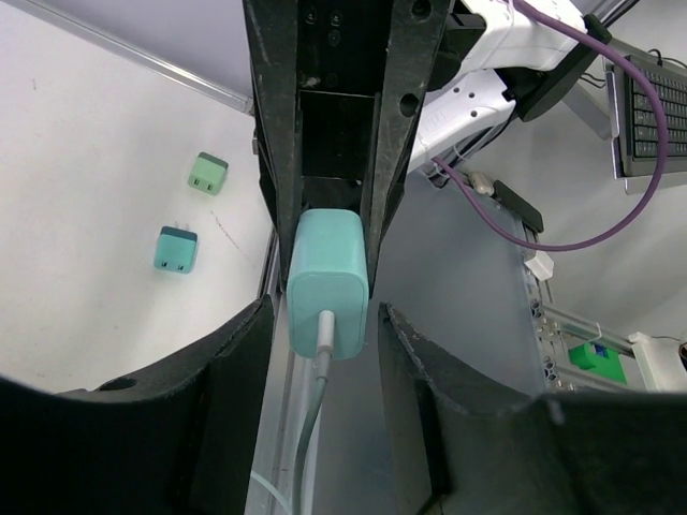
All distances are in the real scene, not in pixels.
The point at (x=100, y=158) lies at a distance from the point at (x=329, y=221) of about 0.475 m.
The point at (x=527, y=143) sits 0.867 m from the camera.
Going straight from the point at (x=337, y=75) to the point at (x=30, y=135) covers 0.487 m.
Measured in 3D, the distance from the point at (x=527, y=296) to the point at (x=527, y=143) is 0.320 m.
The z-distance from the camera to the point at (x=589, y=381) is 0.755 m.
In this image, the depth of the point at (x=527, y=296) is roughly 0.811 m.
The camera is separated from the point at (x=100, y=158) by 0.515 m.
